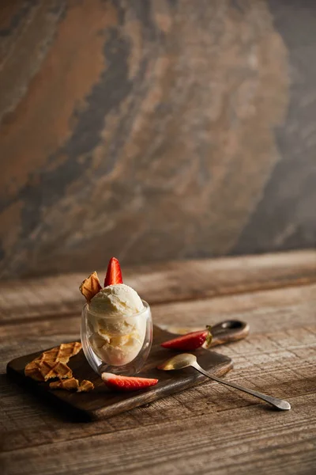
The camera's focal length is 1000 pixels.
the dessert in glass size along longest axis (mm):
112
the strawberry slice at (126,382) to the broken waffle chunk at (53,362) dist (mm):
86
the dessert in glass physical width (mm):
67
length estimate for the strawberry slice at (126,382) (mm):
51
